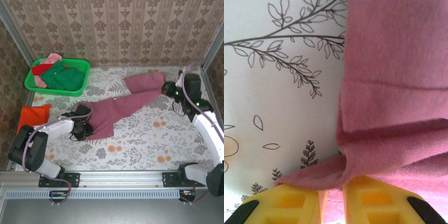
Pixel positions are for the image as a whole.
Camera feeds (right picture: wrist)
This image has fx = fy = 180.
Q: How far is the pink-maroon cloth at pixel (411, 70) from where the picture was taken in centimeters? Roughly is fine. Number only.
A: 8
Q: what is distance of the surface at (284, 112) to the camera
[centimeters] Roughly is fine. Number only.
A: 7
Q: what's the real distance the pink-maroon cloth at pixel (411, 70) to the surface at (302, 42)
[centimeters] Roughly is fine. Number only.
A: 5
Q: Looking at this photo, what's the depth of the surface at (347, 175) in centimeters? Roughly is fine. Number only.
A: 8
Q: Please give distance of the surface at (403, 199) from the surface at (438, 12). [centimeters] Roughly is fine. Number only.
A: 7
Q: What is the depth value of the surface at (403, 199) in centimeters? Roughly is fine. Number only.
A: 6
